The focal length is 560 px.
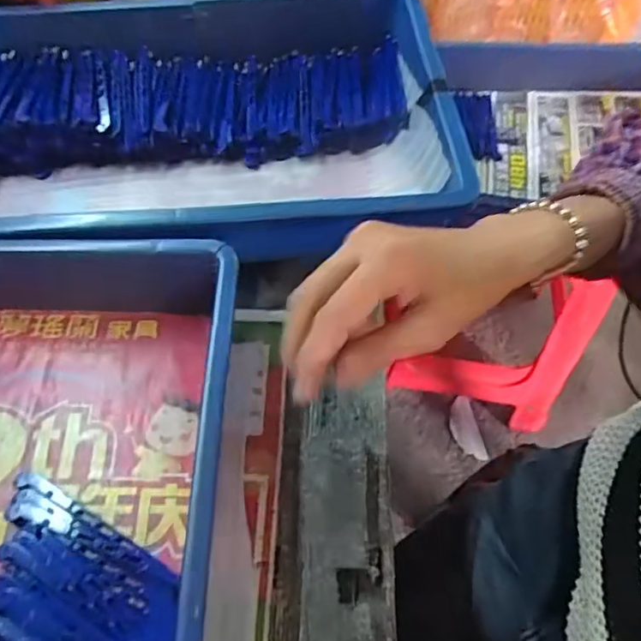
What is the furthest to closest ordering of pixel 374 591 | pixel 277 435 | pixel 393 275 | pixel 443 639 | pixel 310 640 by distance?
pixel 443 639 → pixel 277 435 → pixel 374 591 → pixel 310 640 → pixel 393 275

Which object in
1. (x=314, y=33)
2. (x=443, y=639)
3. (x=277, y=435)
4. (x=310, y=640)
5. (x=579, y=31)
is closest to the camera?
(x=310, y=640)

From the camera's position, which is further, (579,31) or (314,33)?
(579,31)

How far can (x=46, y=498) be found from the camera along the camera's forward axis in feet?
1.145

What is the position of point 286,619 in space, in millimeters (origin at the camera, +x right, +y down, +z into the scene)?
(-21, 178, 333)

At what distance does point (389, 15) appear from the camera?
55.2 cm

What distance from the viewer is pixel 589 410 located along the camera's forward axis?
3.552 feet

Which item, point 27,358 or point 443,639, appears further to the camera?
point 443,639

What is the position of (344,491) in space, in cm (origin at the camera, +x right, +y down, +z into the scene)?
(1.4, 10.7, 35.3)

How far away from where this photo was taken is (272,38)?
21.59 inches

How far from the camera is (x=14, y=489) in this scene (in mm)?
352

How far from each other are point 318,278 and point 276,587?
196 mm

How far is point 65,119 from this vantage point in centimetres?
47.5

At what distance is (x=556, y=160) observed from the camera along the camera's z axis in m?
0.742

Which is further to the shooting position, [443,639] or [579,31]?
[579,31]

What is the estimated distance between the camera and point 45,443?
369 mm

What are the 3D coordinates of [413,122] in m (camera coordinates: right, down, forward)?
(0.077, -0.168, 0.484)

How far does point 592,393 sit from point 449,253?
3.044 ft

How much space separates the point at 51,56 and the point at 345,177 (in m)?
0.304

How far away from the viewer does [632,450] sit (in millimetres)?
386

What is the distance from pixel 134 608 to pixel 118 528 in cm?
5.0

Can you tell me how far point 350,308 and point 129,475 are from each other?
0.203 m

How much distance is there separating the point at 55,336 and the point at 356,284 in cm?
26.7
